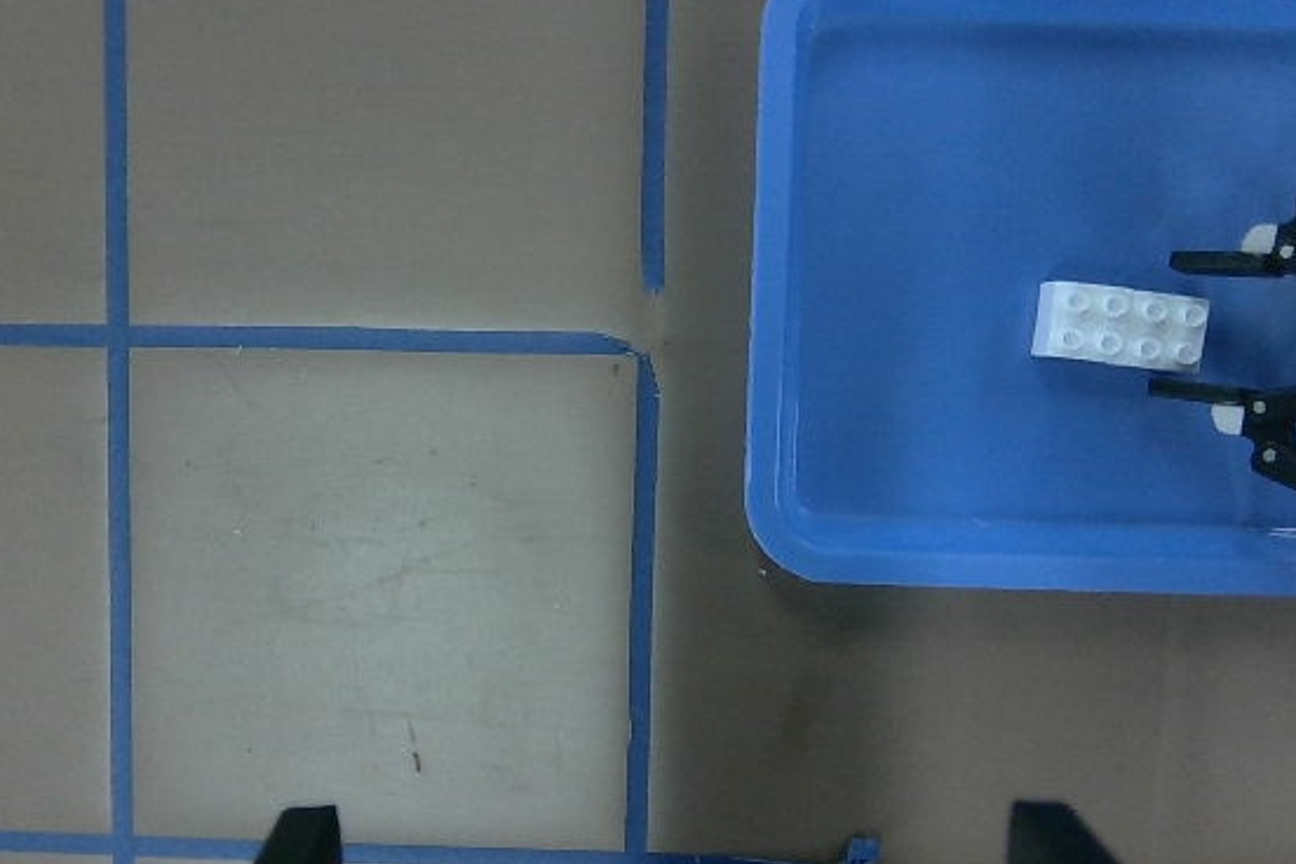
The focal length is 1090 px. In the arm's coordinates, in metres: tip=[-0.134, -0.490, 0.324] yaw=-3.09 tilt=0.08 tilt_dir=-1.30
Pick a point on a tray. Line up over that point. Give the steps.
Tray: at (942, 165)
Spot straight below the gripper: (643, 527)
Gap right in the picture ≈ 0.134 m
Gap up in the picture ≈ 0.156 m
Picture right, in the arm's axes = (cos(yaw), sin(yaw)) = (cos(-3.09), sin(-3.09)) = (-0.999, -0.052)
Picture up, in the arm's axes = (-sin(yaw), cos(yaw)) = (0.052, -0.999)
Move = gap right × picture right + gap up × picture up = 0.134 × (-0.999, -0.052) + 0.156 × (0.052, -0.999) = (-0.126, -0.163) m
Target = tip + move = (-0.134, -0.490) + (-0.126, -0.163) = (-0.260, -0.653) m
Distance to move = √((-0.126)² + (-0.163)²) = 0.206 m
Lined up to begin with (within 0.02 m)? 0.206 ≥ 0.02, so no
